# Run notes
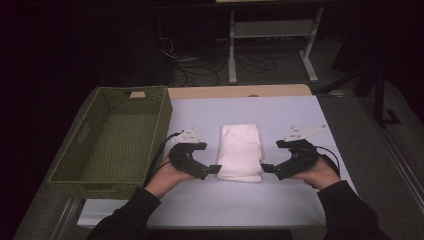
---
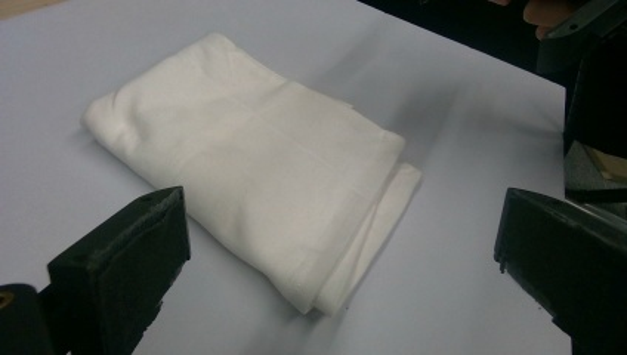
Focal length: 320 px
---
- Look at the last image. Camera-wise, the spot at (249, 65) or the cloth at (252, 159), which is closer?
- the cloth at (252, 159)
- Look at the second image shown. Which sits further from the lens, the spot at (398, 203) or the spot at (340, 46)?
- the spot at (340, 46)
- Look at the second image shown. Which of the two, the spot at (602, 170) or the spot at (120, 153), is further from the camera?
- the spot at (602, 170)
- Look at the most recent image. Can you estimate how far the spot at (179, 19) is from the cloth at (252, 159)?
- 23 cm
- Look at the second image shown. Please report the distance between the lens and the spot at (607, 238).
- 5 cm
